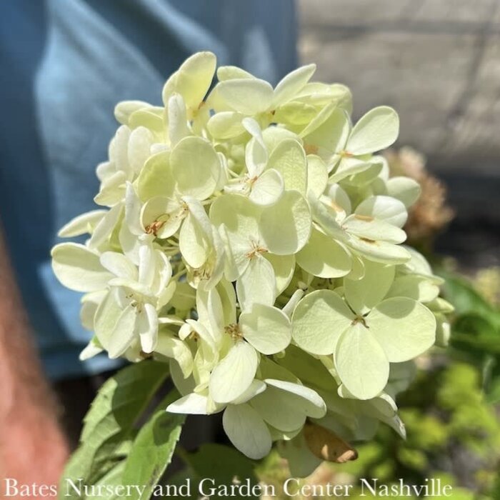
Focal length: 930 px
Query: width of the pale green petal at (361,362)? Use a full sentence.
Result: To grasp the pale green petal at (361,362), the gripper must open about 14 millimetres.
Query: If you measured straight from the green leaf at (113,419) to the pale green petal at (361,362) with a ruler, what would you get? Use a full sentence.
Result: The Euclidean distance from the green leaf at (113,419) to the pale green petal at (361,362) measures 88 millimetres.
Query: Which has the lower depth value, the green leaf at (113,419) or the pale green petal at (361,362)? Use a full sentence.
Result: Between the green leaf at (113,419) and the pale green petal at (361,362), the one more in the foreground is the pale green petal.
